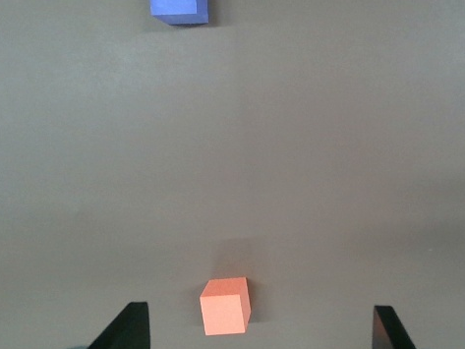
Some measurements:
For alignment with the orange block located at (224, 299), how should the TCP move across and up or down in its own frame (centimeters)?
8 centimeters left, then 17 centimeters down
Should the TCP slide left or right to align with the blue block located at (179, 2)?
Left
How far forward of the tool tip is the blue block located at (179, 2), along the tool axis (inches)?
14 inches
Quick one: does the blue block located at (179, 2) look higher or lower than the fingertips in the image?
Higher
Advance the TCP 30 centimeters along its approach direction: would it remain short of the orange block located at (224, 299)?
Yes
